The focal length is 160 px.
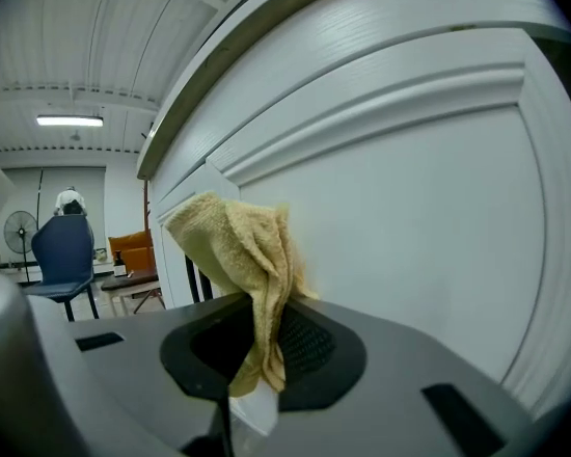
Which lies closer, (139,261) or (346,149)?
(346,149)

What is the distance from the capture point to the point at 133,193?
2.64m

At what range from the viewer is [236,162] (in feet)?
0.41

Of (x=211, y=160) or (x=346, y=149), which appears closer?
(x=346, y=149)

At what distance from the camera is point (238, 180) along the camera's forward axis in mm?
127

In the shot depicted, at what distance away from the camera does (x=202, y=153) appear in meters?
0.16

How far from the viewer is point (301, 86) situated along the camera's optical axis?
0.267ft

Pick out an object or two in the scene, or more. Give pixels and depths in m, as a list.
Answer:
- cloth (241, 258): 0.087 m
- door panel (416, 214): 0.063 m

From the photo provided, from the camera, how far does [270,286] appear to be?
95 millimetres

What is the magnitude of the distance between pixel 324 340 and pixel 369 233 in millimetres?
56

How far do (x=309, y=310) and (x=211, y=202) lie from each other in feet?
0.28

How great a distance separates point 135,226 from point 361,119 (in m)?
4.28

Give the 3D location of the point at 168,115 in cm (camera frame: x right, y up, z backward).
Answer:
(-17.7, 17.1, -16.6)

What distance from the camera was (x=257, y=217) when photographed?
0.286 ft

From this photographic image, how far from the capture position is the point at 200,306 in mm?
75

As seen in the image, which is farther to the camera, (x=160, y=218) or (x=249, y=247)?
(x=160, y=218)

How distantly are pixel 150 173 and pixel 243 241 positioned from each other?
0.42m

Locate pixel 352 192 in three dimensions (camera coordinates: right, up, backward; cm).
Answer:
(3.6, 1.9, -8.0)
